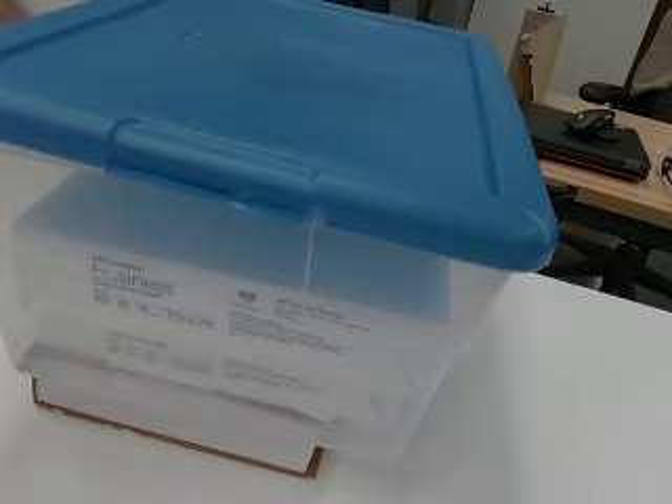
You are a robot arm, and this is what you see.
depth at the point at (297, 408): 34.5 cm
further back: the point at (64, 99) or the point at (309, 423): the point at (309, 423)
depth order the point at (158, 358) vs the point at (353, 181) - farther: the point at (158, 358)
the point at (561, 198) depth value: 108.0 cm
